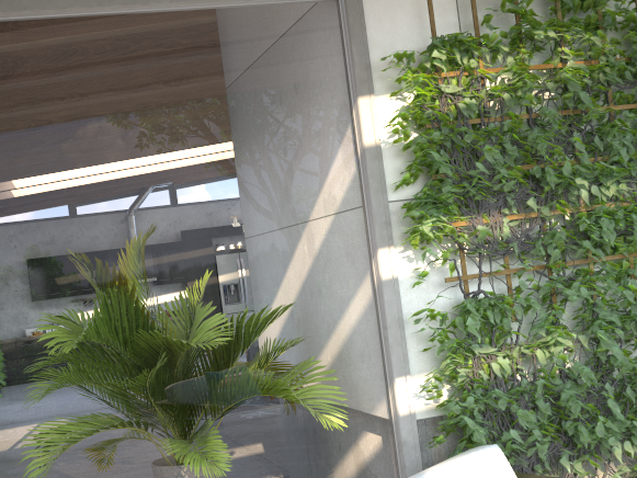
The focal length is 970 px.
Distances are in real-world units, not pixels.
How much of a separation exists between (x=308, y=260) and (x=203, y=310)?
497 mm

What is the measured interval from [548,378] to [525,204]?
75cm

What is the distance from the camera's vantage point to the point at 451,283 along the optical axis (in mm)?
4267

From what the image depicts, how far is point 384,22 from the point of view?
4.25 meters

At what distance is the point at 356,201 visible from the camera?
418 centimetres

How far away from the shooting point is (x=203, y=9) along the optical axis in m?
4.02

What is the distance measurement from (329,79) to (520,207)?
980mm

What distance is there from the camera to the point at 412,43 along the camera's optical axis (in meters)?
4.29

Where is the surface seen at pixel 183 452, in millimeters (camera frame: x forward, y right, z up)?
(3864, -543, -861)

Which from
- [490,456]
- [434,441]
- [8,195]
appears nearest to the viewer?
[490,456]

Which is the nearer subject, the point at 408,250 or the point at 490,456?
the point at 490,456

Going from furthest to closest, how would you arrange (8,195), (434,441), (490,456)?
(434,441)
(8,195)
(490,456)

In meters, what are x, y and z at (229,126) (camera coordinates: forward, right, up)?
(4.02, -0.37, 0.46)

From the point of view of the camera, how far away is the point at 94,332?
3.78 meters

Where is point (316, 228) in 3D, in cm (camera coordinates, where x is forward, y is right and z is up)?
(411, -1, 4)

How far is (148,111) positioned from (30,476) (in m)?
1.52

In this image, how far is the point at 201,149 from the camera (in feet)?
13.0

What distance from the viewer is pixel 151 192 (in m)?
3.89

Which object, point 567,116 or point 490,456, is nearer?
point 490,456

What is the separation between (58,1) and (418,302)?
1.93m

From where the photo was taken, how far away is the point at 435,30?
4175 millimetres

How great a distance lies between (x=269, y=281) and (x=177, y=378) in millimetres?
554
